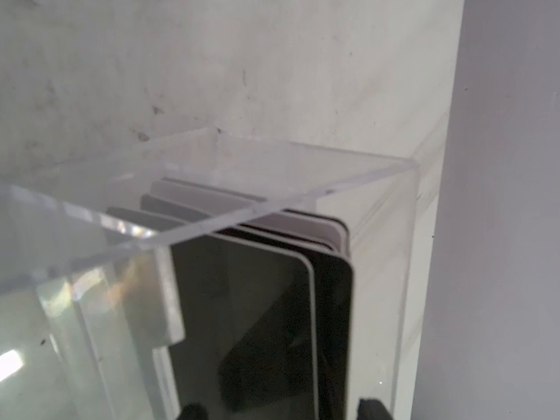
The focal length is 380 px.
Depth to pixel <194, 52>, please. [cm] Pixel <194, 52> sits about 11.8 cm away.
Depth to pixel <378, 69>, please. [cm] Pixel <378, 69> sits about 17.9 cm away.
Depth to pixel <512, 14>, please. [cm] Pixel <512, 14> sits about 25.7 cm away.
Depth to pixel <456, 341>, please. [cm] Pixel <456, 341> sits about 37.4 cm away.
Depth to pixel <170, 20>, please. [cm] Pixel <170, 20> sits about 11.0 cm away.
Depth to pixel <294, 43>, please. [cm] Pixel <294, 43> sits about 14.2 cm away.
